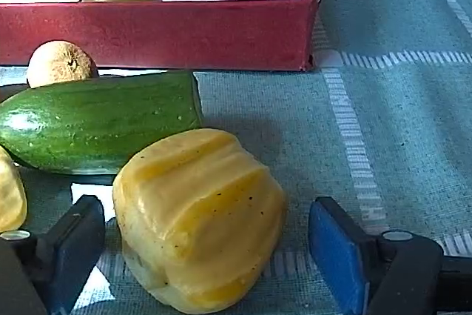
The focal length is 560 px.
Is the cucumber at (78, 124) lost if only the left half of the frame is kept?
no
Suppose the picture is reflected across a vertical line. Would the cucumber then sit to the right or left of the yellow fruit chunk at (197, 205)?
right
